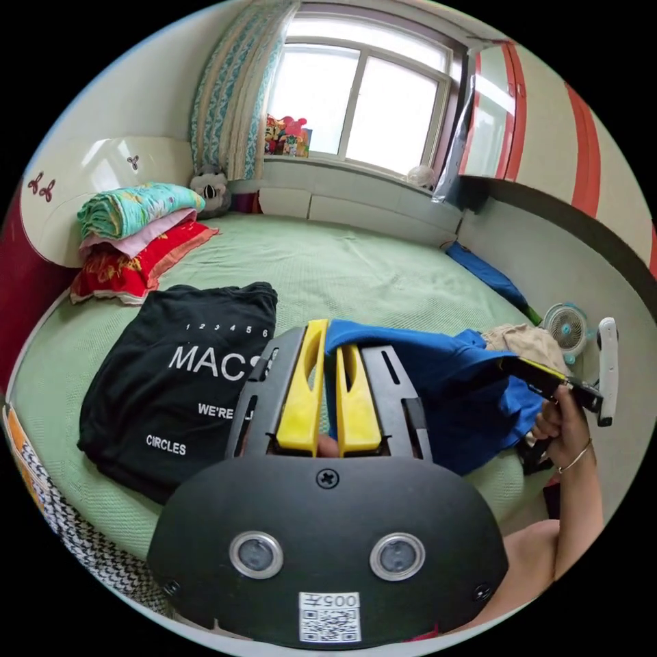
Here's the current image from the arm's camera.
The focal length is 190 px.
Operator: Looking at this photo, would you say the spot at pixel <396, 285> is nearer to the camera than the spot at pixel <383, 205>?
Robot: Yes.
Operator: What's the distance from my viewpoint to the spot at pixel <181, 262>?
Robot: 0.64 metres.
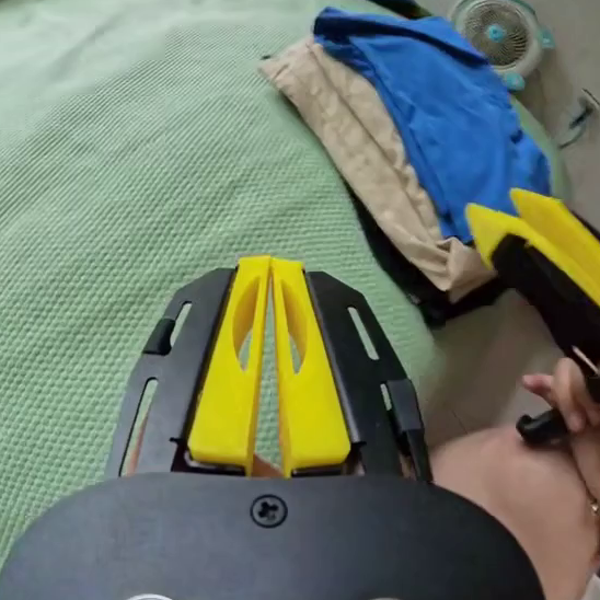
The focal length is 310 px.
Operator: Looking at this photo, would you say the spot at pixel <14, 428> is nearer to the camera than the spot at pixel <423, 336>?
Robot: Yes.
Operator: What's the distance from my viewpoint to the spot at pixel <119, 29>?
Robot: 0.38 metres.
